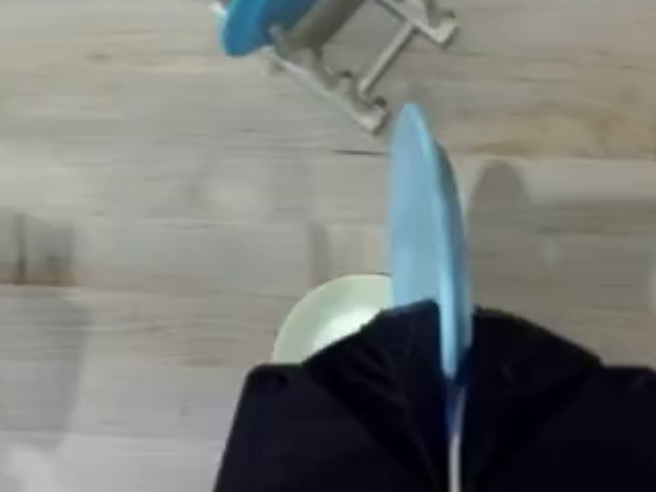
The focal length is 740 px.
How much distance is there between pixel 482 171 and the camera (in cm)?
44.6

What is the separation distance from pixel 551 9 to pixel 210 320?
28.4 centimetres

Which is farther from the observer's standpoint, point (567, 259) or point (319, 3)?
point (319, 3)

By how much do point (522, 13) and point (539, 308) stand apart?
180mm

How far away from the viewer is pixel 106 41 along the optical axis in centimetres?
49.9

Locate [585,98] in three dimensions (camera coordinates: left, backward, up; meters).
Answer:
(-0.156, -0.435, 0.090)

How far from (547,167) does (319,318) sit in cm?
16.6

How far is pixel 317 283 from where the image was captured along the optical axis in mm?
464

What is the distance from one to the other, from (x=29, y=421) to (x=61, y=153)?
17.0cm

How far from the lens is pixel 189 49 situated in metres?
0.488

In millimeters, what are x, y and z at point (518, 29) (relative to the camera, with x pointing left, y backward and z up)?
(-116, -445, 133)

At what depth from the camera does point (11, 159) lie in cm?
50.8

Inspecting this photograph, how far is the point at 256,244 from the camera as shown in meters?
0.473

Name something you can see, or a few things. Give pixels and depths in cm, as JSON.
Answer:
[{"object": "rack", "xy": [356, 37], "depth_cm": 46.6}]

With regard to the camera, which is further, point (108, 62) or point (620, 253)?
point (108, 62)

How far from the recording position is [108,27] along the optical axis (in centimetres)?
50.0

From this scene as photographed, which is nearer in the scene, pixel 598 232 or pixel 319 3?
pixel 598 232

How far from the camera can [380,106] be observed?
1.486 ft
